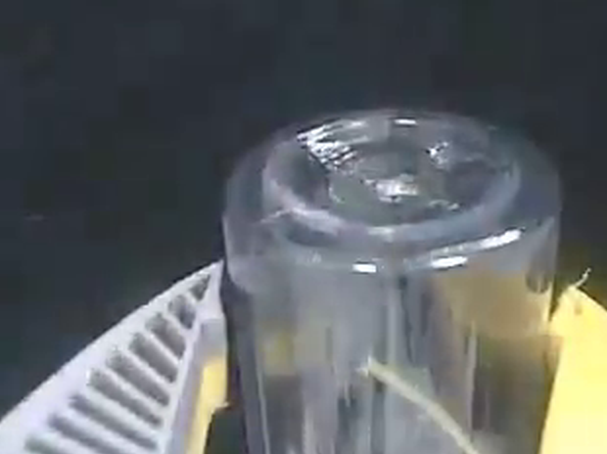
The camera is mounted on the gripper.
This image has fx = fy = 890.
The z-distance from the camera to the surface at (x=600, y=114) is 202 millimetres.
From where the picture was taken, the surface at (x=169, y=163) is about 190 millimetres away.
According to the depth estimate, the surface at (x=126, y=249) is 191 millimetres from the camera.
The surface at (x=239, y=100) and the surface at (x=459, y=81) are 49 millimetres apart.
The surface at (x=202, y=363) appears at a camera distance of 113 millimetres.
